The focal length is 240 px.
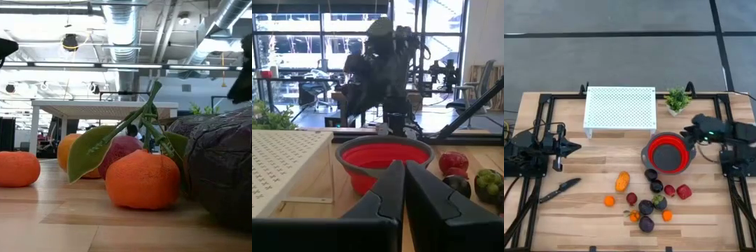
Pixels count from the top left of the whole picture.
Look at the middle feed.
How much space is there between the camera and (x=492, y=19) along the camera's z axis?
4027mm

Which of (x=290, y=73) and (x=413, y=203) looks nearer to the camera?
(x=413, y=203)

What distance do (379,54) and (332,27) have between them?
408.0 centimetres

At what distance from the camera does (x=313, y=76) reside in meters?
4.334

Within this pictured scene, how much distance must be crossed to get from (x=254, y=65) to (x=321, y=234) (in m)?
5.136

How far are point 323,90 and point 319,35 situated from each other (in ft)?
3.306

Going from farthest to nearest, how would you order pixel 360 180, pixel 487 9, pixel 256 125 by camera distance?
pixel 487 9 → pixel 256 125 → pixel 360 180

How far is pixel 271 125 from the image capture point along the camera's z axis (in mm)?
500

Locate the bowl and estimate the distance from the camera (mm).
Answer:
[384,154], 564 mm

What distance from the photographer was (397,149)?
562mm

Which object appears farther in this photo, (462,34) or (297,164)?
(462,34)

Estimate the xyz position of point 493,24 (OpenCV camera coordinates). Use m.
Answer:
(2.011, -1.755, 4.040)

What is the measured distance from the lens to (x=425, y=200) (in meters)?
0.070

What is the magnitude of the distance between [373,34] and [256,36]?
4.647 meters

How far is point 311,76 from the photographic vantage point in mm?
4352

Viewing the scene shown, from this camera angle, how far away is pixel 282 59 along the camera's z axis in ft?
14.495

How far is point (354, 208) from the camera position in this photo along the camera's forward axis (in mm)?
63

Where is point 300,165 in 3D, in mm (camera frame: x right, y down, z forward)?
(-91, 47, 279)
